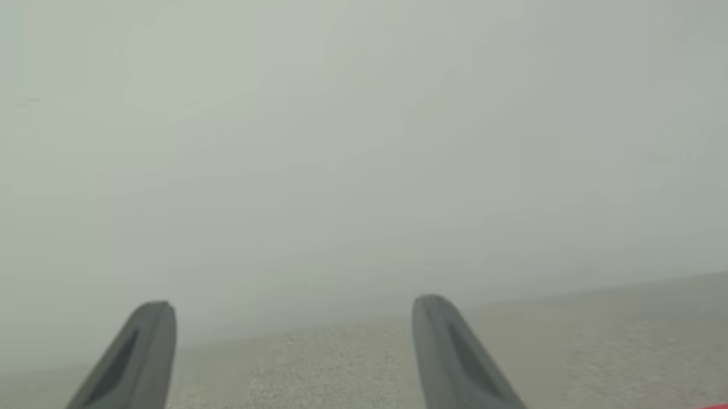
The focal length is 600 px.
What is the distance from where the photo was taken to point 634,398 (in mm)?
358

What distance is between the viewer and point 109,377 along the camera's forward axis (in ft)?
0.270

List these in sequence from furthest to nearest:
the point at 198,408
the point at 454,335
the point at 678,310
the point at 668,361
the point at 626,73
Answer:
the point at 626,73 > the point at 678,310 > the point at 668,361 > the point at 198,408 > the point at 454,335

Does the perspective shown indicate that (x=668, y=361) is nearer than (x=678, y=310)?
Yes

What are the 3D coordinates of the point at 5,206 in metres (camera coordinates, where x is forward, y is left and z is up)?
(0.504, 0.313, -0.001)

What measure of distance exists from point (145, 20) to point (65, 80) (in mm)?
83

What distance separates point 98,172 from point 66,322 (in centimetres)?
15.1

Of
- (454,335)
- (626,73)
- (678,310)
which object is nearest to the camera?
(454,335)

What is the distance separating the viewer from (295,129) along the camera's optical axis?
57.0cm

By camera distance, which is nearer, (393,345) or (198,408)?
(198,408)

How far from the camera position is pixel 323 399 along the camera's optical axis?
0.355 meters

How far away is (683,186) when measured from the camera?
0.746 m

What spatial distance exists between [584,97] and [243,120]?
1.188ft

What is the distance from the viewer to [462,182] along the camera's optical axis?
645mm

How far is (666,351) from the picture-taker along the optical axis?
0.414 metres

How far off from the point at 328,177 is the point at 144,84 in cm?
18.9

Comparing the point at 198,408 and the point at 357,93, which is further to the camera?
the point at 357,93

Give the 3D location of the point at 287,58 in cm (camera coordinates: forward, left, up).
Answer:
(55.1, 6.9, 13.0)

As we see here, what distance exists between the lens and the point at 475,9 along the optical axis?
59.7 centimetres

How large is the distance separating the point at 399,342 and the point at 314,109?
24.4 cm

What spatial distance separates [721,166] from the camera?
0.757 meters

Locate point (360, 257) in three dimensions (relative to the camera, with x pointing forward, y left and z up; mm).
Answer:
(629, 4, -56)

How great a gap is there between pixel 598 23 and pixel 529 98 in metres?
0.100
